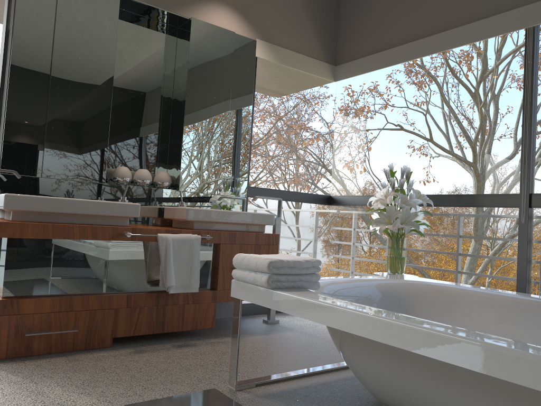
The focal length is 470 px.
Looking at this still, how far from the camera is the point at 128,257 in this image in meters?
2.86

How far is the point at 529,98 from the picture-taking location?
3.07 metres

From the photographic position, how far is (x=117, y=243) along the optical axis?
2.82 meters

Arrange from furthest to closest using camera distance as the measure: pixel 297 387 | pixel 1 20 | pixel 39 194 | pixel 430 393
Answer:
pixel 1 20, pixel 39 194, pixel 297 387, pixel 430 393

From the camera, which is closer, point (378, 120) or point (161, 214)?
point (161, 214)

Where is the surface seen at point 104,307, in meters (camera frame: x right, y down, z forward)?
(-0.97, 0.64, 2.72)

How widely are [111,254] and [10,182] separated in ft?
2.51

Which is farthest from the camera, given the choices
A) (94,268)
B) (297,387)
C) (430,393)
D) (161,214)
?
(161,214)

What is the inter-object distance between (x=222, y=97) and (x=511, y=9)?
215 cm

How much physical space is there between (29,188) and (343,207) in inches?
577

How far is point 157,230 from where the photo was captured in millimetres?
2922

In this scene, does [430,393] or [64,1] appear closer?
[430,393]

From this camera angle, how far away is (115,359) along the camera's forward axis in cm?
253

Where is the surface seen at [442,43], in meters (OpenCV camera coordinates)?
(1.32, -1.19, 3.60)

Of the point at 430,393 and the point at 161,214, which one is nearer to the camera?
the point at 430,393

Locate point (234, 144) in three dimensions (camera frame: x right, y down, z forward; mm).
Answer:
(-291, -442, 3821)

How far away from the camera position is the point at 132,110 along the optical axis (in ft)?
11.6

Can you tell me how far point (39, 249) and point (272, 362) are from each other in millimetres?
1434

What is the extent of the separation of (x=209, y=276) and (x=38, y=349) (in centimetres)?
111

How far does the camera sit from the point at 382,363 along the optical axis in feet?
6.00

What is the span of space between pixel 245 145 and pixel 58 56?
1.53 metres

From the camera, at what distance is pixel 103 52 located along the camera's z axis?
3168 mm

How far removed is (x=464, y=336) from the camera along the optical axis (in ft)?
4.32
